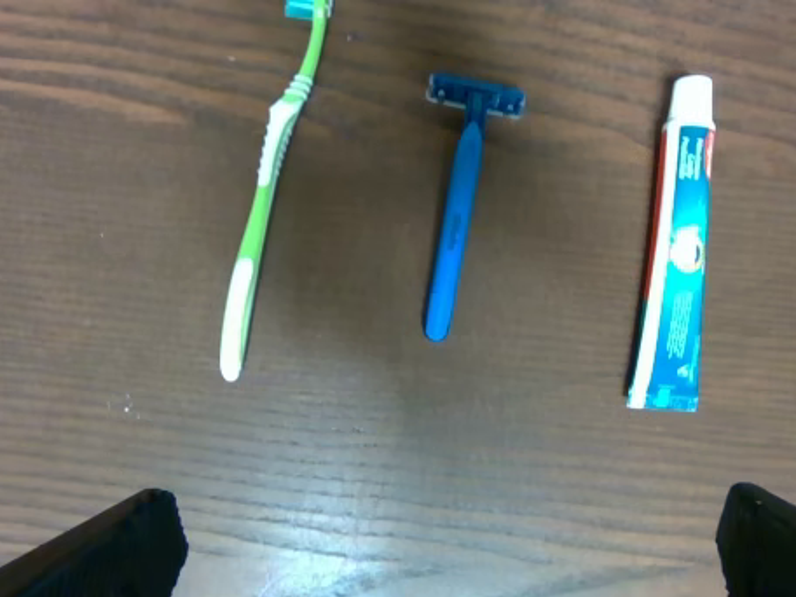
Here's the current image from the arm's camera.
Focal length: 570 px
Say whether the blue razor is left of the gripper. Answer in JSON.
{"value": false}
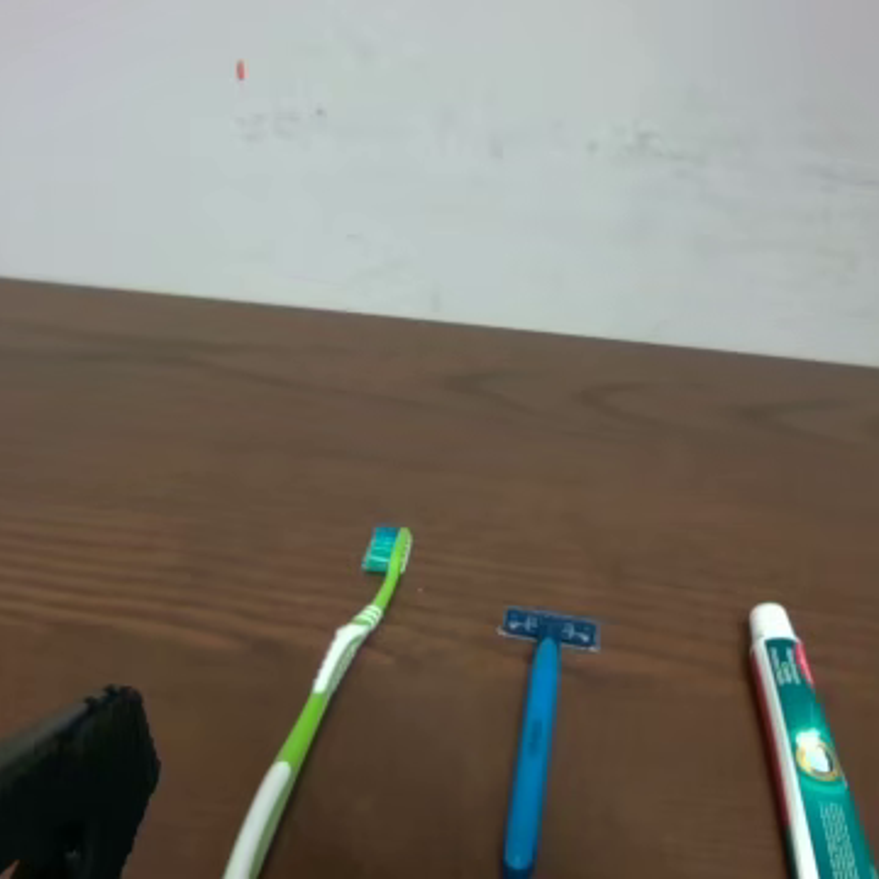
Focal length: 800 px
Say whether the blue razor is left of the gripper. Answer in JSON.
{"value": false}
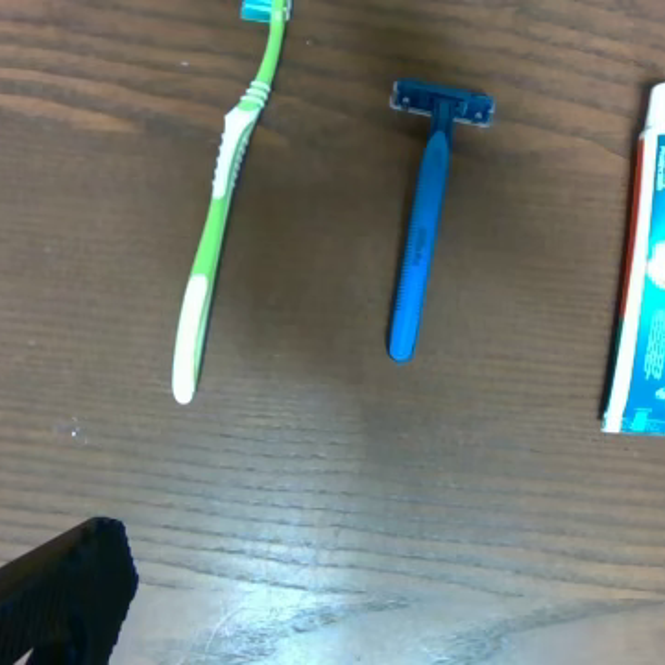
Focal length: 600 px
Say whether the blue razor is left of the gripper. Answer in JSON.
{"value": false}
